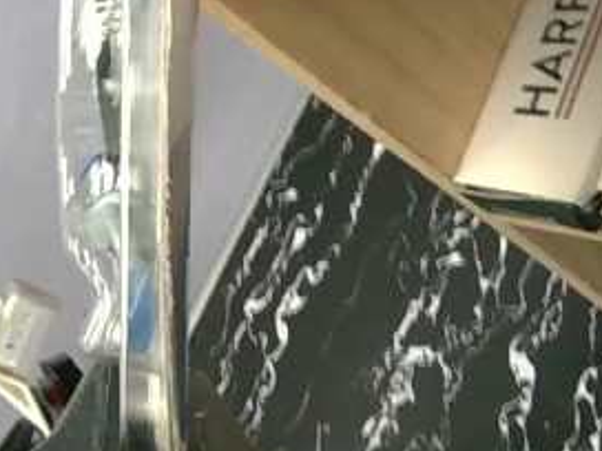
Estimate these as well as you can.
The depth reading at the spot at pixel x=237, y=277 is 32.5 inches.
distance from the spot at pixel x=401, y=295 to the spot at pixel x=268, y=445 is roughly 6.7 inches
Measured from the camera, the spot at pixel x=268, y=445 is 28.8 inches away.
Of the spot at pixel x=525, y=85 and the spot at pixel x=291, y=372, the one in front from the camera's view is the spot at pixel x=525, y=85.
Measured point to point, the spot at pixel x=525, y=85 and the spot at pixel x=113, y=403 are 12.6 inches apart.
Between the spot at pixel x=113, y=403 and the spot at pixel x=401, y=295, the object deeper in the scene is the spot at pixel x=401, y=295.
